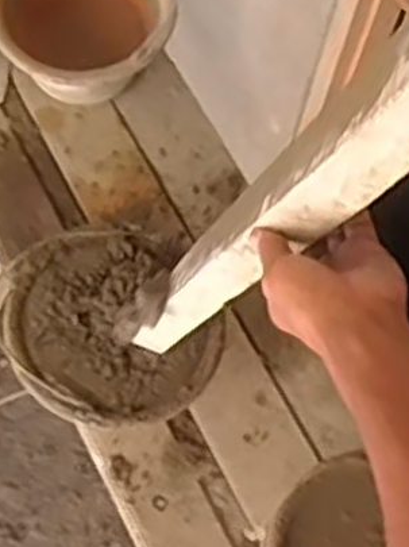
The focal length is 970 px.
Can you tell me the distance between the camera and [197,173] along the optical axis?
143.8 cm

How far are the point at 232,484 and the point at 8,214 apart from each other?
1.601 feet

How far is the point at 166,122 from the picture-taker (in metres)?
1.454

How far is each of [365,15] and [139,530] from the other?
0.837 m

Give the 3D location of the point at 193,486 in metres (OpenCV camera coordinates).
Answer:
(-0.014, 0.270, 1.273)

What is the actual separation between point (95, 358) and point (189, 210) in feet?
1.122

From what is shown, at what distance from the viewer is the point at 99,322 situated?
3.809 ft

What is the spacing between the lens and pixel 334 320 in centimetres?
55.5

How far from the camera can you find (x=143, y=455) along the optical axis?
127.7 centimetres

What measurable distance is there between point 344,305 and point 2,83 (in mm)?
1037

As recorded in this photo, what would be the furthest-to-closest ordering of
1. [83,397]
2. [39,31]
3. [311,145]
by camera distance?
[39,31] → [83,397] → [311,145]

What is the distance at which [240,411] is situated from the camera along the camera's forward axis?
4.280 ft

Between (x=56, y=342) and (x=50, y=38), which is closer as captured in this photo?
(x=56, y=342)

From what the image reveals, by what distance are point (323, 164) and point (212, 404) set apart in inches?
32.27

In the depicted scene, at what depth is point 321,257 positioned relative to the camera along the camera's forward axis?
65.1 cm

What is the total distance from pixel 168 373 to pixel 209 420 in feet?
0.561

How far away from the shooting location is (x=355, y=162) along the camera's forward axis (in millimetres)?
504

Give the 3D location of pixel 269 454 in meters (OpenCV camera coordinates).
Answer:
(0.084, 0.234, 1.295)

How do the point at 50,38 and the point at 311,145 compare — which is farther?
the point at 50,38

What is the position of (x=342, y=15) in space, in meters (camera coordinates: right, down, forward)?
(0.227, -0.425, 1.578)

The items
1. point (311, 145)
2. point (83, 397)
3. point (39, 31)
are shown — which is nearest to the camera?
point (311, 145)

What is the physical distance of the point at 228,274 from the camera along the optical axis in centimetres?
75.2
